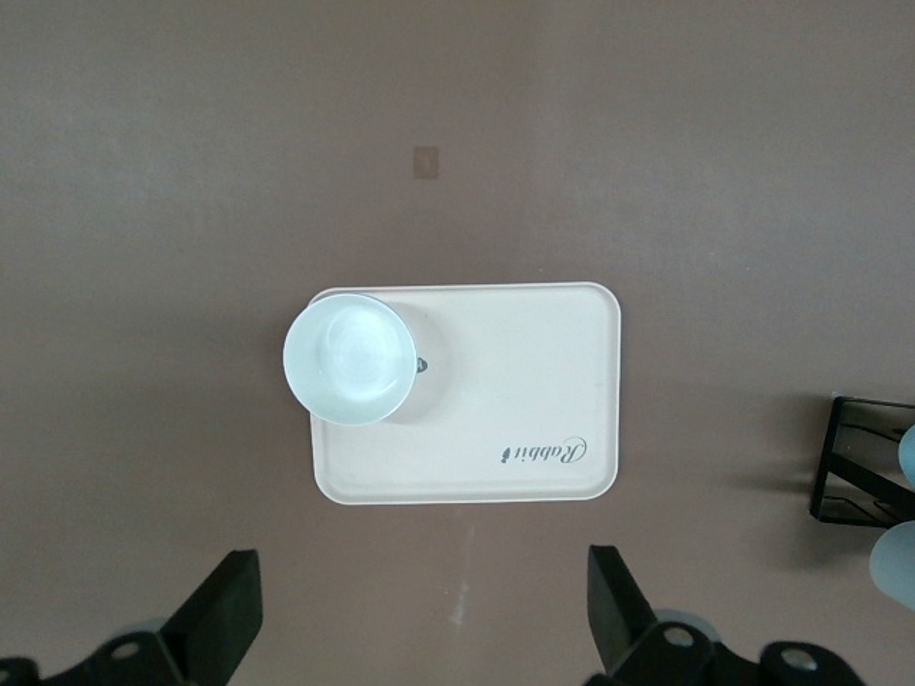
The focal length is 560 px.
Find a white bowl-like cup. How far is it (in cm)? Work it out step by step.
Location: (350, 349)
Endpoints: (283, 359), (416, 359)
Size in pixels = 416 - 283 = 133 px
True size ~ 11.9 cm
Depth = focal length * true size / size in pixels = 560 * 11.9 / 133 = 50.1 cm
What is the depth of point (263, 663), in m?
0.603
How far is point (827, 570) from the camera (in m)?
0.581
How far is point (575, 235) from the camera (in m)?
0.531
